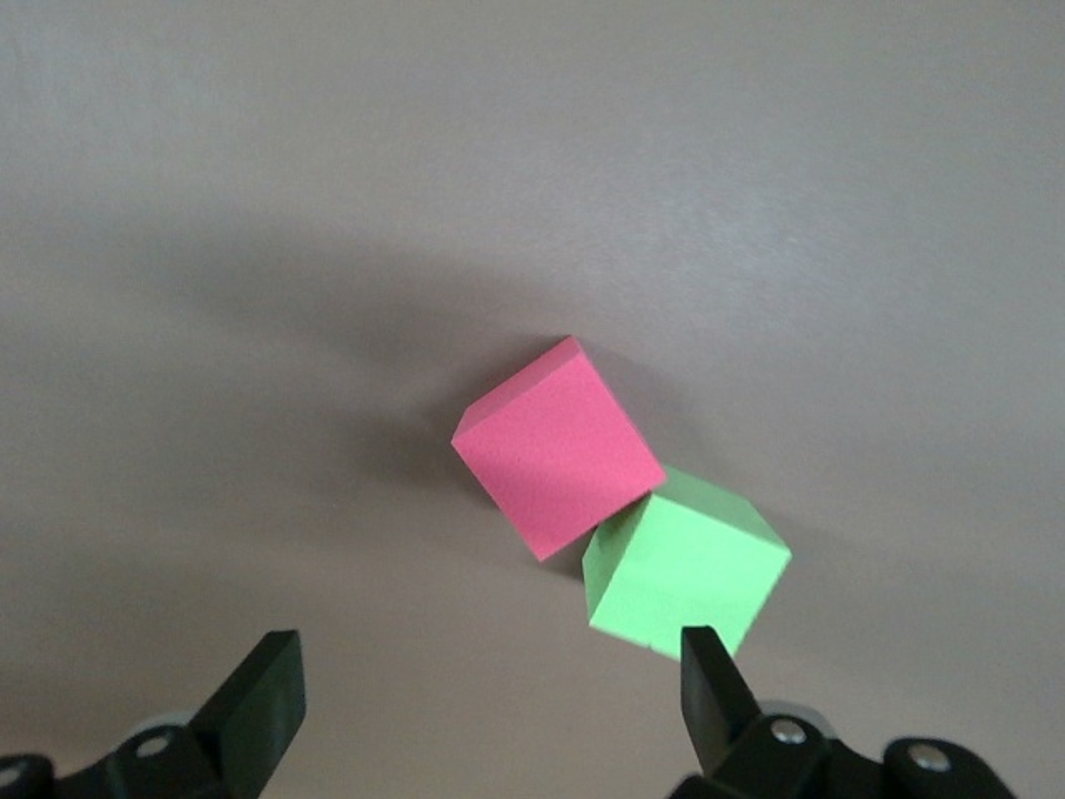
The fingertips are fourteen centimetres off the table.
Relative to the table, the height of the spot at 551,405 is six centimetres.
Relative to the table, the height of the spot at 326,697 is zero centimetres.
